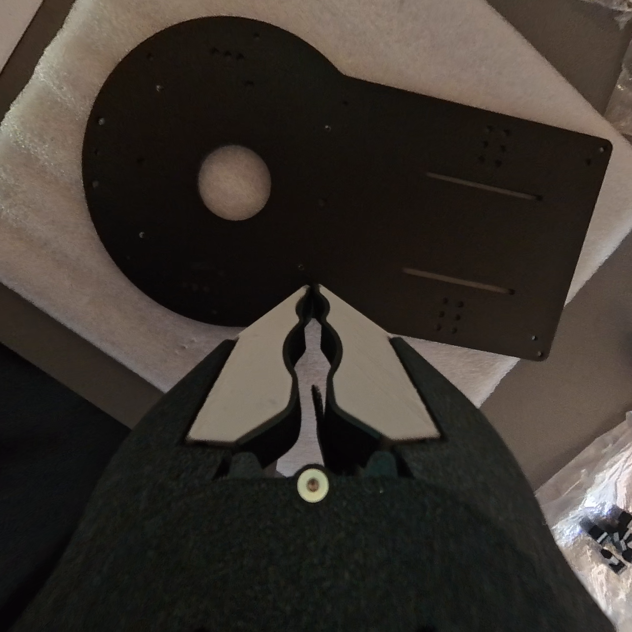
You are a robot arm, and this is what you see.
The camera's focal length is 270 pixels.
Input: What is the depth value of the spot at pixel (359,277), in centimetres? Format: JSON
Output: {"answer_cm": 15.5}
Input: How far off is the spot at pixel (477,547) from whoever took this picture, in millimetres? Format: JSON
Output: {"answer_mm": 43}
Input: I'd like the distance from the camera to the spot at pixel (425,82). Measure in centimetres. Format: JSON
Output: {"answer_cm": 14.6}
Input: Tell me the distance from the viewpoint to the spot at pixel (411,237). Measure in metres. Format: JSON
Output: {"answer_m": 0.153}
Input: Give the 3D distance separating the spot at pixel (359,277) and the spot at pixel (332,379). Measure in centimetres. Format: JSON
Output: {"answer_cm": 8.9}
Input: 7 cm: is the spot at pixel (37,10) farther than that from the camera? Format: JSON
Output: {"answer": true}
